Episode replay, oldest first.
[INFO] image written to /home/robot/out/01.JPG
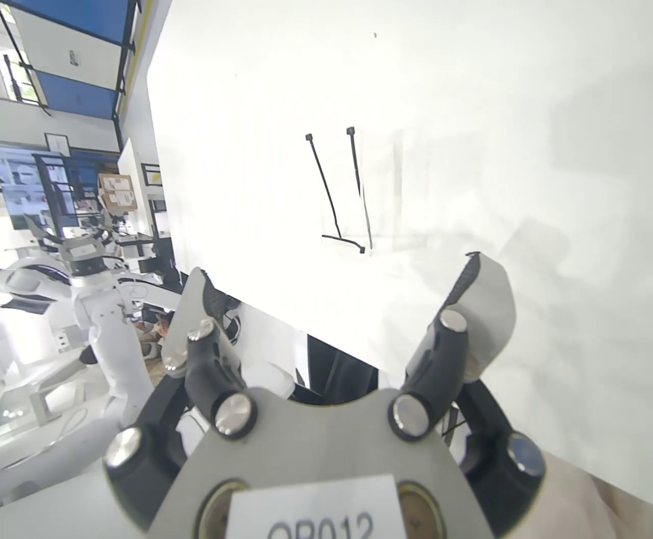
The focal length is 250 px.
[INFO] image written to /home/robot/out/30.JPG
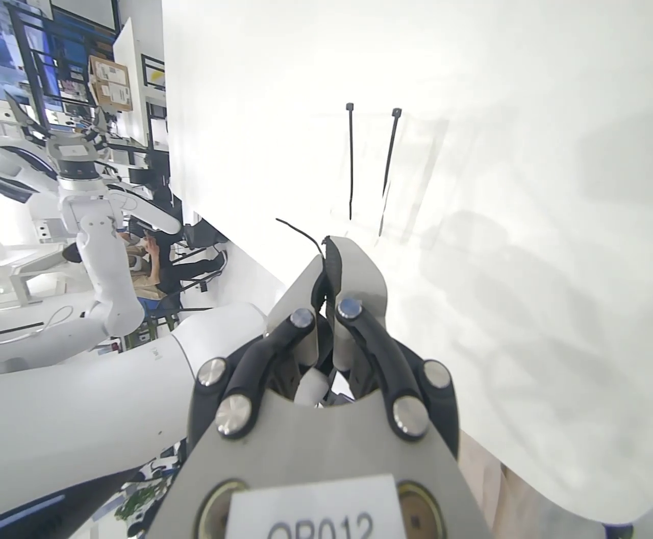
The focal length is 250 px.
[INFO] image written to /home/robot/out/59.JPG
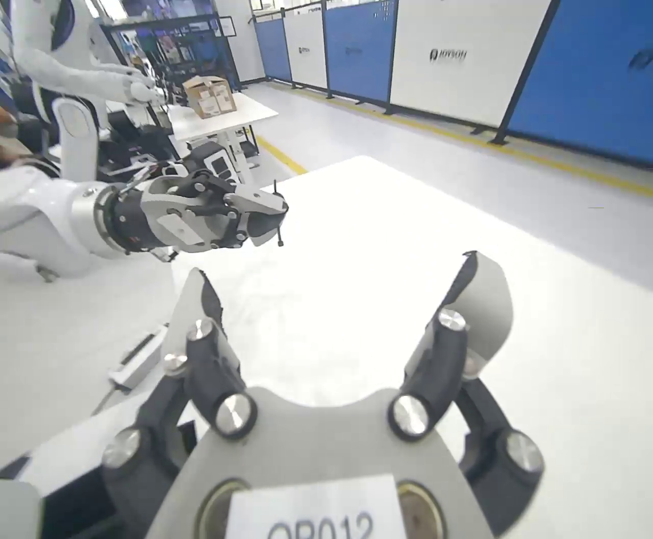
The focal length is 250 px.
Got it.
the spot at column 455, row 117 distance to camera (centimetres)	217.0
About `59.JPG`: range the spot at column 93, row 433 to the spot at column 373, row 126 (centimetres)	283.6
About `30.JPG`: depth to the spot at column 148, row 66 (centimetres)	202.3
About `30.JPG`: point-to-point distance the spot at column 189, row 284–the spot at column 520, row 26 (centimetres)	294.7
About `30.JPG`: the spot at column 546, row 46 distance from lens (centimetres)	12.4
